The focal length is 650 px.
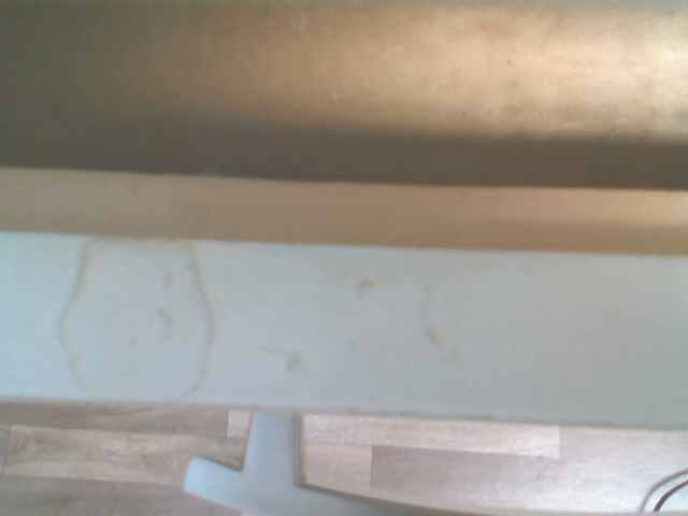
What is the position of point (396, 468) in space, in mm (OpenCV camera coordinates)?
(68, 289, 877)

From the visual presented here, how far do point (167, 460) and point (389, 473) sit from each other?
0.301 m

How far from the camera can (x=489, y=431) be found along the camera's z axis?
0.880 m

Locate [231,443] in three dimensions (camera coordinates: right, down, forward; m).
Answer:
(-0.154, 0.259, 0.889)

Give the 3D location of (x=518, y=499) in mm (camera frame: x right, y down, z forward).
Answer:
(228, 325, 865)

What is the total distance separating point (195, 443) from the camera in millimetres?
890

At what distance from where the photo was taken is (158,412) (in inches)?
35.41

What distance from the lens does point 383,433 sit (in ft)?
2.901

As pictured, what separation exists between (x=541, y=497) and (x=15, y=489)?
704 mm

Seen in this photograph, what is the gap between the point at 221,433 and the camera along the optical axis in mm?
891

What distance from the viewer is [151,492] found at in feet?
2.895

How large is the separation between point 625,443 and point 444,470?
0.241 meters

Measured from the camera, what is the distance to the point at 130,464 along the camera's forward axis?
0.889 m

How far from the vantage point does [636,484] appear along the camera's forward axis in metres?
0.863

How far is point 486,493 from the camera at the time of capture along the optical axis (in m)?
0.868

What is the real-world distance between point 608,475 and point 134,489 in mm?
630
